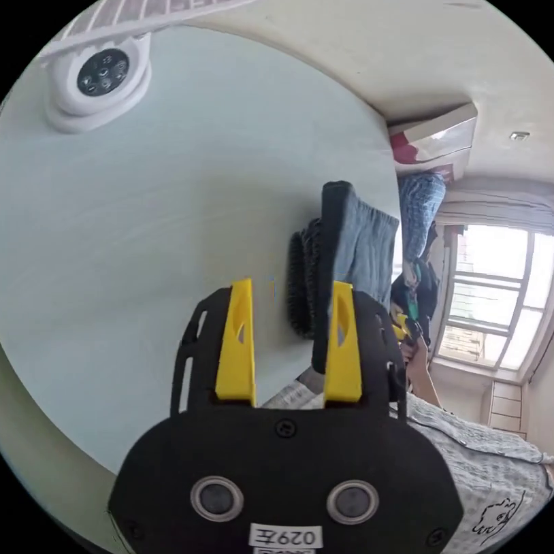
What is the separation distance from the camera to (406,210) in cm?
92.6

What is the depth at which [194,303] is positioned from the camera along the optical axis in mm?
150

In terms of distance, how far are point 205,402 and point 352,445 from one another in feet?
0.17

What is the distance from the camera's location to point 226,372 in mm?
67

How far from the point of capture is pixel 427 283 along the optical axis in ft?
2.87

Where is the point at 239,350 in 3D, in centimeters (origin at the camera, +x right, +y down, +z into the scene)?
(-1.6, 3.0, 7.6)

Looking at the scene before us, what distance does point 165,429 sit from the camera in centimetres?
4.3

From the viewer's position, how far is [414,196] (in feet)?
2.85

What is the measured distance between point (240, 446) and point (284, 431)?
1.5cm

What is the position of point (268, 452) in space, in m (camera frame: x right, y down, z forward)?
(-0.003, 0.048, 0.039)

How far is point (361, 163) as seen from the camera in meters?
0.32

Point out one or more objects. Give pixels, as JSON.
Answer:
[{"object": "white clip fan", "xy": [100, 71]}, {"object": "pale blue table", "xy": [168, 207]}, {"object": "dark blue jeans", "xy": [362, 254]}]

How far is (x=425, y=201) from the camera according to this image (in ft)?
2.76
